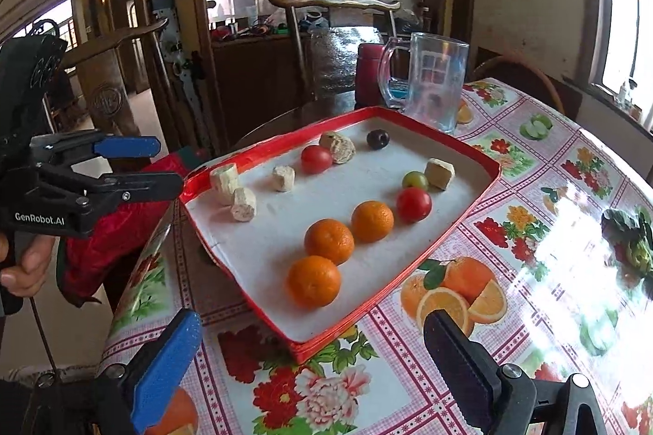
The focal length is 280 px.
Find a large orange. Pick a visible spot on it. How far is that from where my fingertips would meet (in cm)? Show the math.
Where the fingertips would meet: at (313, 309), depth: about 12.9 cm
Large orange: at (328, 239), depth: about 19.8 cm
Ahead = object depth - fingertip depth = 19.8 - 12.9 = 6.9 cm
Right of the fingertips: about 1.1 cm
Down from the fingertips: about -3.1 cm
Total distance = sqrt(ahead^2 + right^2 + down^2) = sqrt(6.9^2 + 1.1^2 + (-3.1)^2) = 7.6 cm
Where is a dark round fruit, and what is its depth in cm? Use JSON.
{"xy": [377, 139], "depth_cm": 32.8}
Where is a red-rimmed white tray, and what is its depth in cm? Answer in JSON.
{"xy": [256, 251], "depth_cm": 23.1}
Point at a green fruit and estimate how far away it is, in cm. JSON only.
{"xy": [415, 178], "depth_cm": 25.9}
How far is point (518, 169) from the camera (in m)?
0.31
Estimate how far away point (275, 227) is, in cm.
24.9
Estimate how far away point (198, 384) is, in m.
0.15
